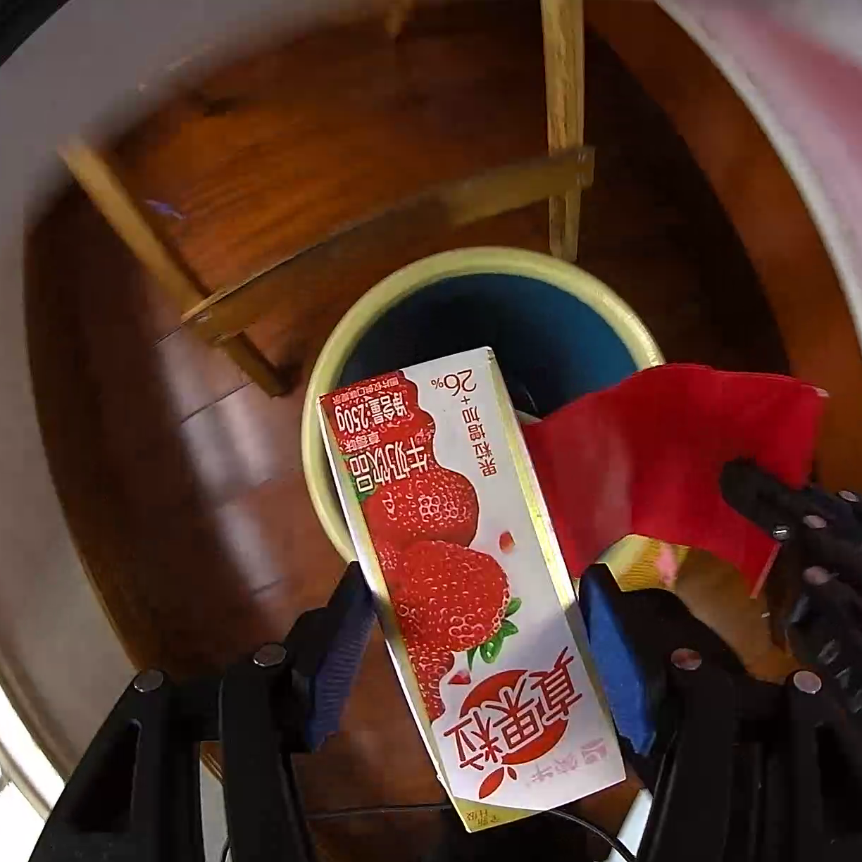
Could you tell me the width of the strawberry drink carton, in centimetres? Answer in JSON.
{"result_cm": 4.8}
